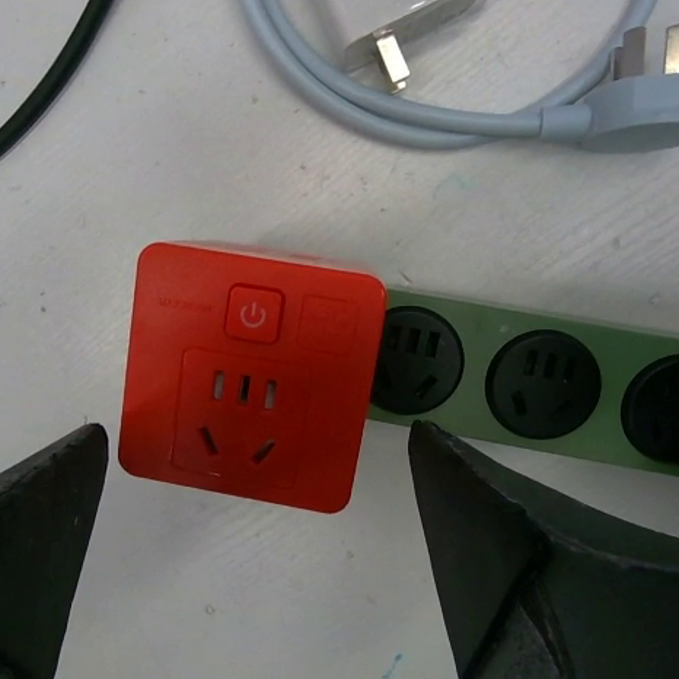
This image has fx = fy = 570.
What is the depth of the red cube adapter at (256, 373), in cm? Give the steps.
Real size: about 5.8 cm
Edge pixels: (129, 351), (370, 394)
Size in the image = sqrt((370 - 129)^2 + (394 - 351)^2) = 245 px
Depth = focal length * real size / size in the image = 570 * 5.8 / 245 = 13.5 cm
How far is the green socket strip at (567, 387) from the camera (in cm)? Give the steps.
Real size: about 4.5 cm
Edge pixels: (556, 453), (579, 320)
Size in the image = sqrt((579 - 556)^2 + (453 - 320)^2) = 135 px
Depth = focal length * real size / size in the image = 570 * 4.5 / 135 = 19.0 cm
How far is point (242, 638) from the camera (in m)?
0.241
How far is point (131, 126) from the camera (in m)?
0.217
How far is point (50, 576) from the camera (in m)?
0.108
